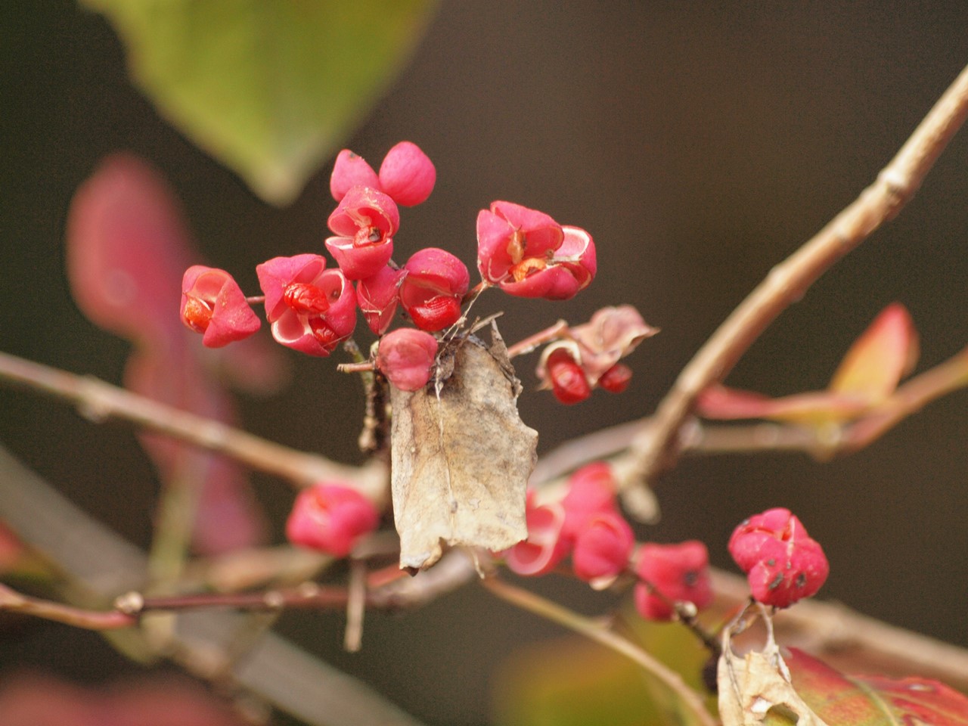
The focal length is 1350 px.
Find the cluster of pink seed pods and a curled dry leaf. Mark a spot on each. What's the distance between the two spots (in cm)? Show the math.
Cluster of pink seed pods: at (383, 280), depth ≈ 12.9 cm
Curled dry leaf: at (460, 455), depth ≈ 12.9 cm
Difference across the image ≈ 1.8 cm
Depth difference = 12.9 - 12.9 = 0.0 cm
Straight-line distance = √(difference across the image² + depth difference²) = √(1.8² + 0.0²) = 1.8 cm
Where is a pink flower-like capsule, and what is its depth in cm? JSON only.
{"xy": [532, 252], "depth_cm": 13.3}
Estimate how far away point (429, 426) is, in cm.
13.0
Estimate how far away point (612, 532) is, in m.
0.154
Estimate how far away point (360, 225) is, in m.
0.130
